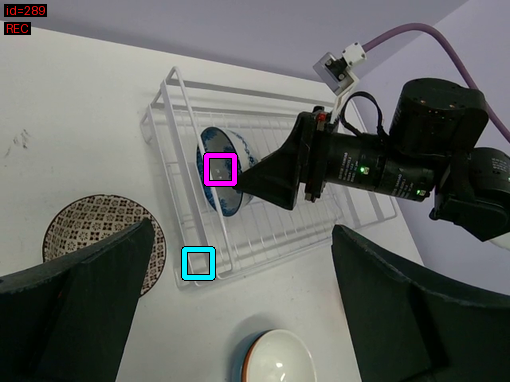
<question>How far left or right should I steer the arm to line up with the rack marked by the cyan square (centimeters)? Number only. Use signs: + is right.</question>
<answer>-7.6</answer>
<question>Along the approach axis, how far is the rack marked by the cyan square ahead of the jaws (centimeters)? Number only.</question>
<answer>12.6</answer>
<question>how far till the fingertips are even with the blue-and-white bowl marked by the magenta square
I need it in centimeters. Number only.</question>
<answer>20.0</answer>
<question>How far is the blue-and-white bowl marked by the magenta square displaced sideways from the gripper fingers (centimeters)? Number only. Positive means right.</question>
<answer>-3.9</answer>
